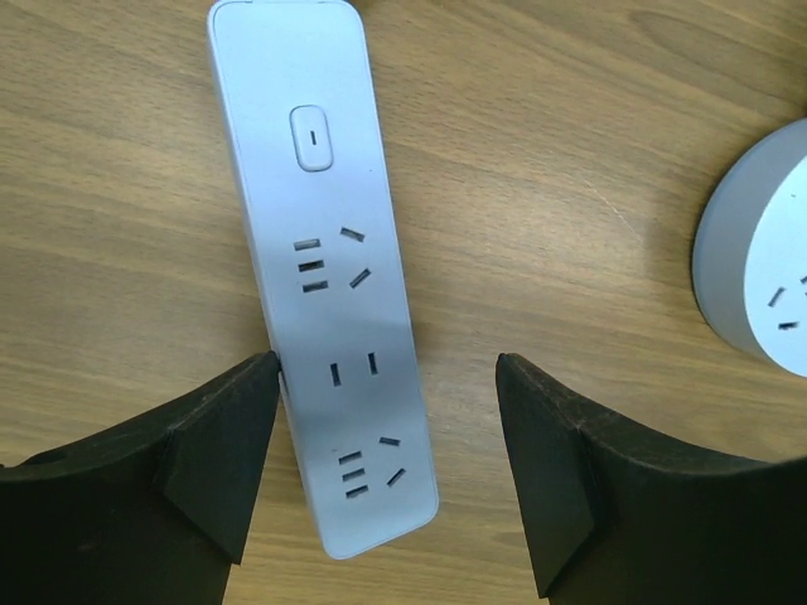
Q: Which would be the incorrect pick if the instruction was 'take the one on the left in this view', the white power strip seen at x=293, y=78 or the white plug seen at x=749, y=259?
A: the white plug
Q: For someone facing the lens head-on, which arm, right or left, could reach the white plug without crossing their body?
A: left
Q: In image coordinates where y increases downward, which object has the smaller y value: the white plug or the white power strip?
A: the white power strip
